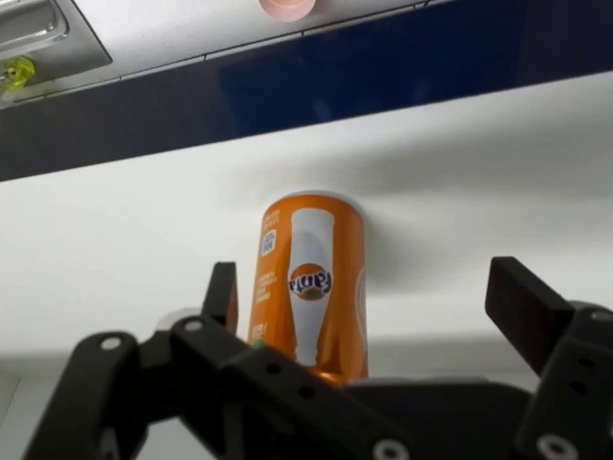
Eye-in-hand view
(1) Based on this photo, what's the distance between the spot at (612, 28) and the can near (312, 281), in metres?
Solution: 0.159 m.
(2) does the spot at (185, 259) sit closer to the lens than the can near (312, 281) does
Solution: No.
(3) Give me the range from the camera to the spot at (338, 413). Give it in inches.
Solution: 3.1 in.
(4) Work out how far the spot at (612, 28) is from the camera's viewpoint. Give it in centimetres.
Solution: 19.7 cm.
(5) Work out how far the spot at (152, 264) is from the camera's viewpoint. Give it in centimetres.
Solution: 30.9 cm.
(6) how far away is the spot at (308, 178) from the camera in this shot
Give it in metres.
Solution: 0.234 m.
